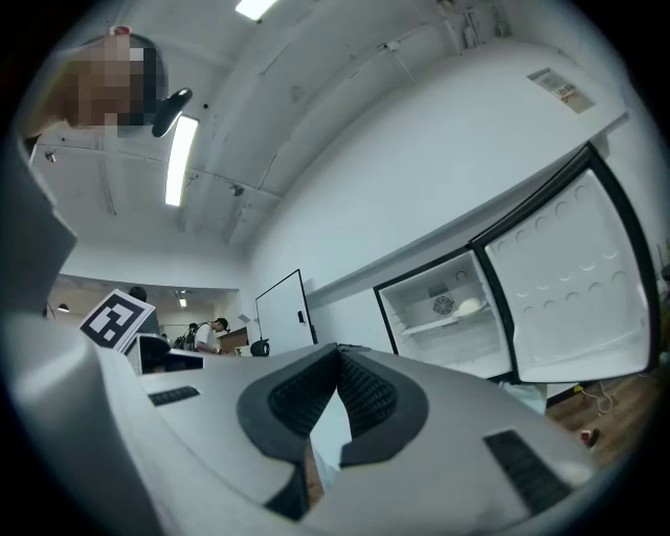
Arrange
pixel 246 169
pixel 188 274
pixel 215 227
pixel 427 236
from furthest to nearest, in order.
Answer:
pixel 215 227, pixel 188 274, pixel 246 169, pixel 427 236

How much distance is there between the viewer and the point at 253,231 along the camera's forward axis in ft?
9.608

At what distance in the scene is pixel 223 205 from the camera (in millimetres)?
2277

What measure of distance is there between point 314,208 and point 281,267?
92.4 centimetres

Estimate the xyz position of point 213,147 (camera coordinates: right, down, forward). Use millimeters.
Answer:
(-1482, -1436, 1344)

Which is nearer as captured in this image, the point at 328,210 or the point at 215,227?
the point at 328,210

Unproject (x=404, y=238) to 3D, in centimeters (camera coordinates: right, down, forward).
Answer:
(47.6, -19.5, 104.2)

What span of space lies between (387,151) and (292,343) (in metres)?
2.042

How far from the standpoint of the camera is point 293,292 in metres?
1.577

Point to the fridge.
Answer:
(450,314)

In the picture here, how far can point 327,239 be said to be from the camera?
5.066 ft

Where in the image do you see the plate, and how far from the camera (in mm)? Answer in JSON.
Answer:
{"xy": [468, 305], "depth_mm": 447}

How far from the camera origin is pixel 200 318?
3.374 meters

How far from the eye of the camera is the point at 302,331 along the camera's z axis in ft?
4.699

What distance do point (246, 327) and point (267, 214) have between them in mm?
2286

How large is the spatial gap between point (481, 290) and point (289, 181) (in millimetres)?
2414

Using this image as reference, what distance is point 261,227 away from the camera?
276.4 cm

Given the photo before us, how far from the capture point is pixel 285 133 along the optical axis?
151.7 centimetres

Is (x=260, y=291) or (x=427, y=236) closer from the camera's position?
(x=427, y=236)
